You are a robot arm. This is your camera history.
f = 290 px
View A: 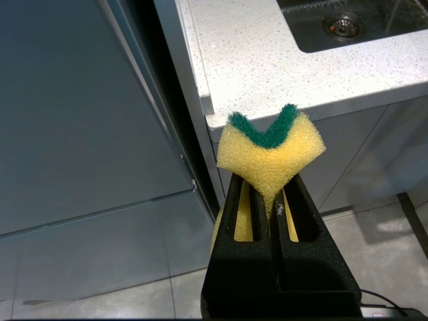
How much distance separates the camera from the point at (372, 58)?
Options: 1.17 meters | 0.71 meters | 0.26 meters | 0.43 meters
0.43 meters

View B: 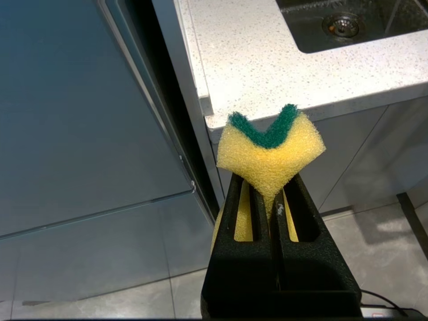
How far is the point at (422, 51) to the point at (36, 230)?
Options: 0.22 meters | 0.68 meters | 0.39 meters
0.68 meters

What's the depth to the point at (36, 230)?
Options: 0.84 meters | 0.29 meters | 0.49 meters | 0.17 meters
0.49 meters

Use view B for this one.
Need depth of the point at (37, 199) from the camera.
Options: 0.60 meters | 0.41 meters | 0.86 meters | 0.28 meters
0.41 meters

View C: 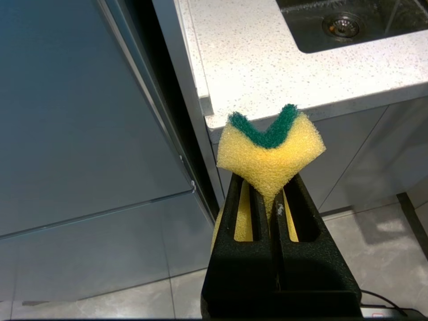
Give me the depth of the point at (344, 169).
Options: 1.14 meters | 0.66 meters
0.66 meters

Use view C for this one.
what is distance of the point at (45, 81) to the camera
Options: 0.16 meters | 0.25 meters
0.25 meters

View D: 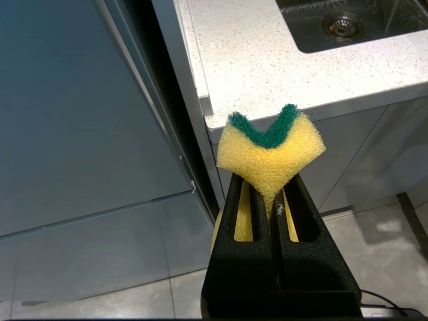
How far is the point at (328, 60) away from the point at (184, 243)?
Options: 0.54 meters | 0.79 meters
0.54 meters

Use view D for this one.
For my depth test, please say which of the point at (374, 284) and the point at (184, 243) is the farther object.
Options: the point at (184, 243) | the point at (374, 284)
the point at (374, 284)

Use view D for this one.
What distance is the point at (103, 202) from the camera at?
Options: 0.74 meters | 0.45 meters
0.45 meters

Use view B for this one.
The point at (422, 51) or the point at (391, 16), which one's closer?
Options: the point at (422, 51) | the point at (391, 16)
the point at (422, 51)

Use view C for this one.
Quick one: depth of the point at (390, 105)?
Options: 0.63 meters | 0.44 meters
0.44 meters

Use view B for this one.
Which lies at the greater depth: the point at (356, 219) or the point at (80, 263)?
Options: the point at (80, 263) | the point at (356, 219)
the point at (356, 219)

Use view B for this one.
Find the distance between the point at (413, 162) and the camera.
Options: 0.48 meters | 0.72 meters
0.72 meters

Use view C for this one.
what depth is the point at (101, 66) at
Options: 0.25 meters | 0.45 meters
0.25 meters

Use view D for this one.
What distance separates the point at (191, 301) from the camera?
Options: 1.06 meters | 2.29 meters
1.06 meters

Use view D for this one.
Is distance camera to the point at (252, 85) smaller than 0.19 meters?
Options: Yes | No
No

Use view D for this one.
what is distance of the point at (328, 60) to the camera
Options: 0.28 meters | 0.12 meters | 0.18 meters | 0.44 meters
0.44 meters

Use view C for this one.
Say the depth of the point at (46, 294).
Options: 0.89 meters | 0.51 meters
0.89 meters

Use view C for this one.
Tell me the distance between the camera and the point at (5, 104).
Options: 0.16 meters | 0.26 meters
0.26 meters

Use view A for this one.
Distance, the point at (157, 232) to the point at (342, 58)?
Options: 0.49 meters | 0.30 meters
0.49 meters

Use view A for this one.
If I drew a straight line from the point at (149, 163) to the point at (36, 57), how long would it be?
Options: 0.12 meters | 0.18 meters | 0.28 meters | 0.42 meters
0.18 meters

